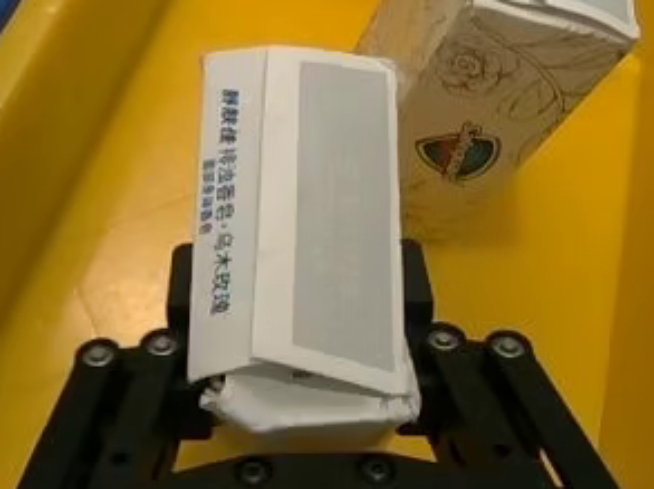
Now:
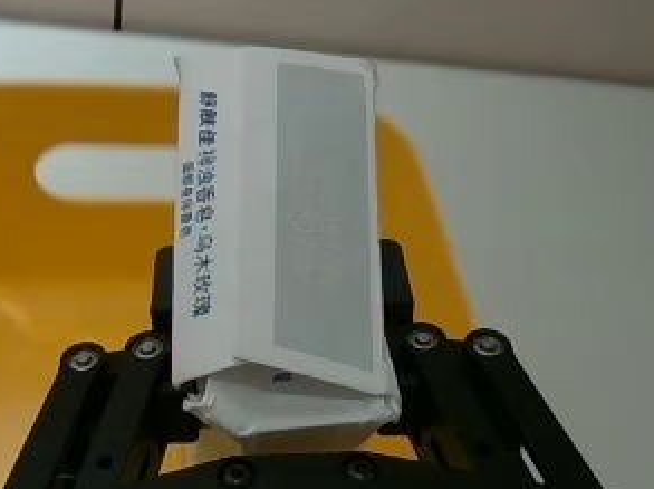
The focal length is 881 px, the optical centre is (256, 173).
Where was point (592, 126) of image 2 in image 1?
out of view
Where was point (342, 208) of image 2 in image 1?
moved
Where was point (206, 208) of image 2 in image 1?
moved
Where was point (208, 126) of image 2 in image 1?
moved
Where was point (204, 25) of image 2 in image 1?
out of view
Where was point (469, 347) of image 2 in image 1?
on the gripper
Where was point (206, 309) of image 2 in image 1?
moved
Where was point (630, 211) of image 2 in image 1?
out of view
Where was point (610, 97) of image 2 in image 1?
out of view
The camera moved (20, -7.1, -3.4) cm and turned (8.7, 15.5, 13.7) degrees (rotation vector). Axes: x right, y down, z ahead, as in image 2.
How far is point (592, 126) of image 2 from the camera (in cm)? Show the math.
Match in image 1: out of view, so can't triangulate
Estimated depth ~ 50.9 cm
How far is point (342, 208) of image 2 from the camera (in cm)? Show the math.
Match in image 1: it moved, so can't triangulate
Estimated depth ~ 14.1 cm
